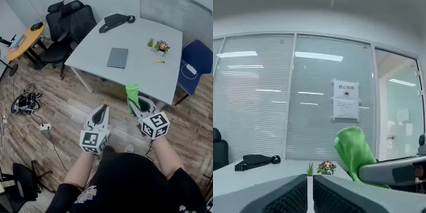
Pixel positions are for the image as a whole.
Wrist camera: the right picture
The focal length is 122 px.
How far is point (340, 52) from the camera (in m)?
1.484
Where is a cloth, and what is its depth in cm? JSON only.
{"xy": [352, 150], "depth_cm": 17.4}
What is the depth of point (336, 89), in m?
1.422
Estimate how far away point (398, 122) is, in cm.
154.8
